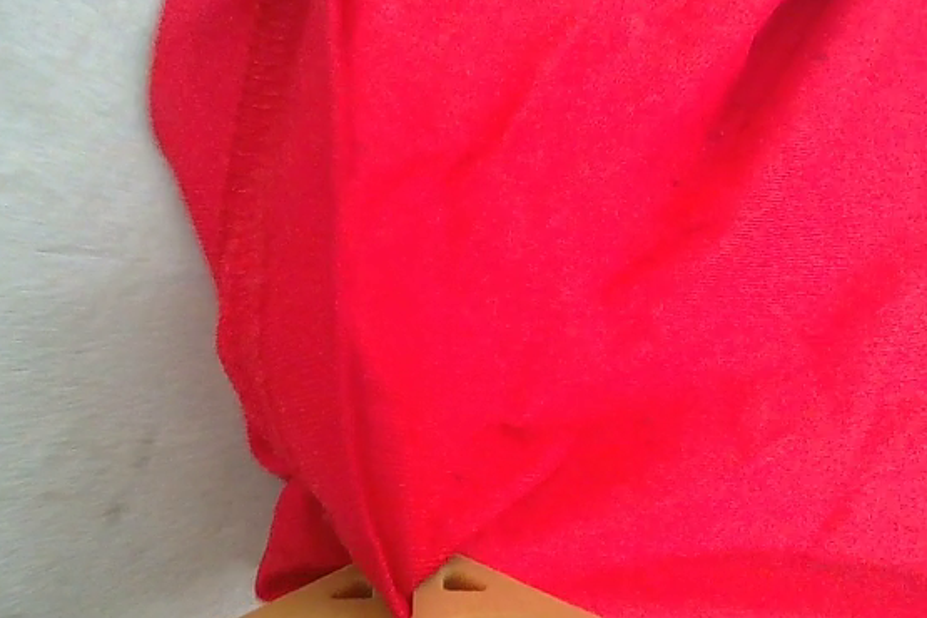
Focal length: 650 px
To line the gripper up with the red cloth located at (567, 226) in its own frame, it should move 30 mm right and 39 mm up.
